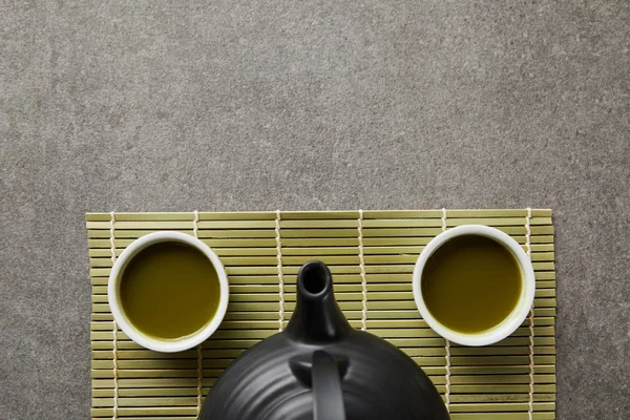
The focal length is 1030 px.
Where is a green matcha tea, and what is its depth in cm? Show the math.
Position in the image: (169, 291)
Opposite edges: (120, 292), (219, 289)
Size in the image = sqrt((219 - 120)^2 + (292 - 289)^2) = 99 px
Physical size: about 5.6 cm
Distance = focal length * physical size / size in the image = 1030 * 5.6 / 99 = 58.3 cm
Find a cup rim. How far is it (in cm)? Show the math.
Position in the image: (146, 337)
Opposite edges: (141, 237), (190, 348)
Size in the image = sqrt((190 - 141)^2 + (348 - 237)^2) = 121 px
Physical size: about 6.7 cm
Distance = focal length * physical size / size in the image = 1030 * 6.7 / 121 = 57.0 cm
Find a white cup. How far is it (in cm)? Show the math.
Position in the image: (515, 313)
Opposite edges: (442, 232), (510, 333)
Size in the image = sqrt((510 - 442)^2 + (333 - 232)^2) = 122 px
Physical size: about 6.8 cm
Distance = focal length * physical size / size in the image = 1030 * 6.8 / 122 = 57.4 cm
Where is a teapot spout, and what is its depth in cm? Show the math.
Position in the image: (316, 307)
Opposite edges: (312, 261), (320, 341)
Size in the image = sqrt((320 - 312)^2 + (341 - 261)^2) = 80 px
Physical size: about 3.7 cm
Distance = focal length * physical size / size in the image = 1030 * 3.7 / 80 = 47.6 cm
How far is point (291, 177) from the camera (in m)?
0.607
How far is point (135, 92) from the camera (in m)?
0.612
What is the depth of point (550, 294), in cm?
59.7
